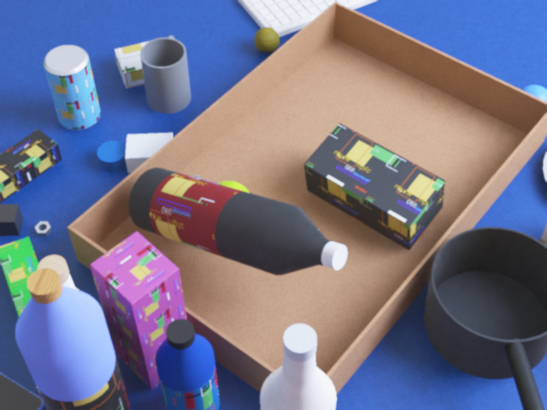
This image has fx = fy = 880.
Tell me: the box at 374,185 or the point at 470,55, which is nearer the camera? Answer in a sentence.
The box at 374,185 is the nearer one.
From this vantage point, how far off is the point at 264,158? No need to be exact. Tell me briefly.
133 cm.
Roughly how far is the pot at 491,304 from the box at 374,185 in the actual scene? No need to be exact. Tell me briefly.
Looks like 22 cm.
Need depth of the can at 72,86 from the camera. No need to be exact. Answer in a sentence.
I'd say 130 cm.
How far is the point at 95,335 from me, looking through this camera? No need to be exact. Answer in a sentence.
The depth is 87 cm.
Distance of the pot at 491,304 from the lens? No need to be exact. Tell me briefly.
Close to 116 cm.
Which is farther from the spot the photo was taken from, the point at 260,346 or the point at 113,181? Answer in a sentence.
That would be the point at 113,181.
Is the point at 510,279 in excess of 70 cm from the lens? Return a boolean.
True
